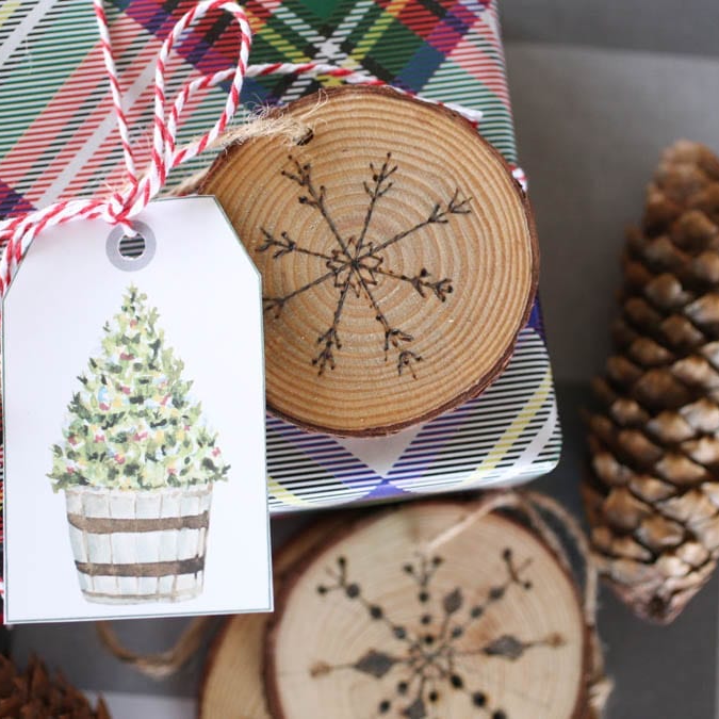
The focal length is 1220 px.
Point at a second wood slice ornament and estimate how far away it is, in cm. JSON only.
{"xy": [378, 259], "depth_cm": 26.5}
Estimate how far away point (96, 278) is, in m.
0.249
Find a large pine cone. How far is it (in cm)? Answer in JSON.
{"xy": [682, 388], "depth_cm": 32.4}
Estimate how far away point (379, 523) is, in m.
0.341
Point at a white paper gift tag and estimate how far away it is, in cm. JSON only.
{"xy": [136, 421], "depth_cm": 24.9}
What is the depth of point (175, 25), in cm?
29.0
